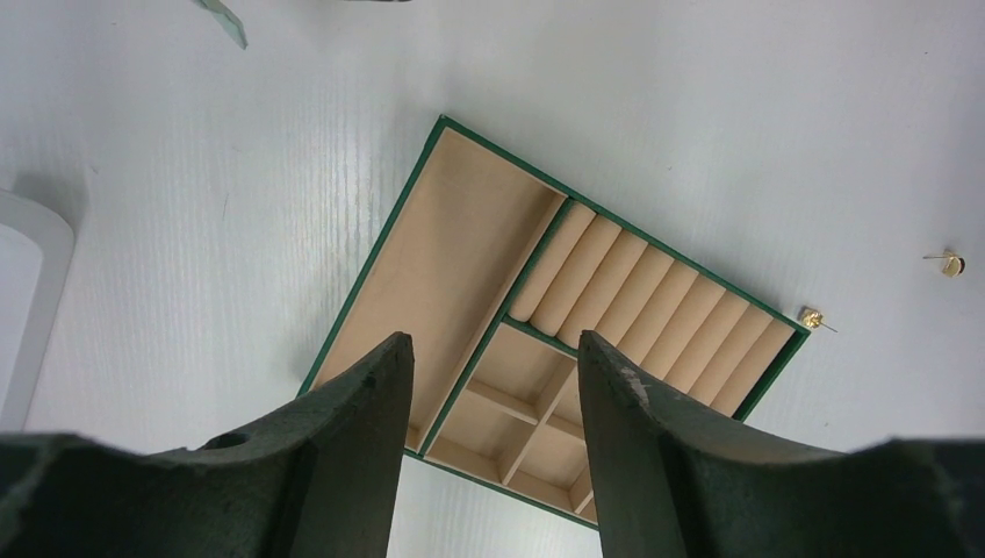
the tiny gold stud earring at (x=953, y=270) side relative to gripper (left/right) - Right.
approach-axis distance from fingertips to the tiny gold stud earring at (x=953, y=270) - 4 inches.
